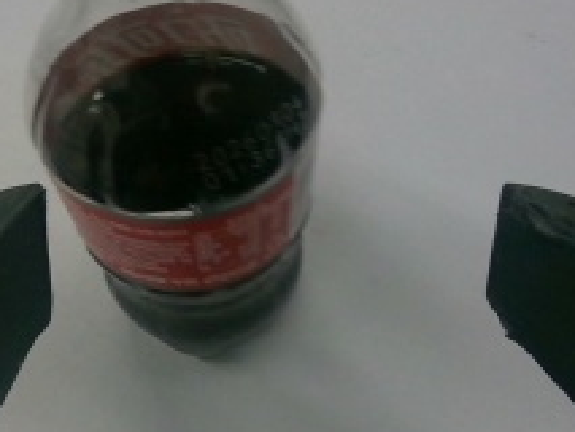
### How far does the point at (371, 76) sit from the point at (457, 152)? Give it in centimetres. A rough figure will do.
5 centimetres

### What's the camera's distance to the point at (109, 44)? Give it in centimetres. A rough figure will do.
12 centimetres

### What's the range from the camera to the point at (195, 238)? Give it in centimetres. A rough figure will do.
13 centimetres

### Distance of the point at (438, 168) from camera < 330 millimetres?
yes

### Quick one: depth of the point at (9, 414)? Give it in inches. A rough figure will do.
7 inches

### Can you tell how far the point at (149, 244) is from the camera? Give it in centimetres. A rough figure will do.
13 centimetres

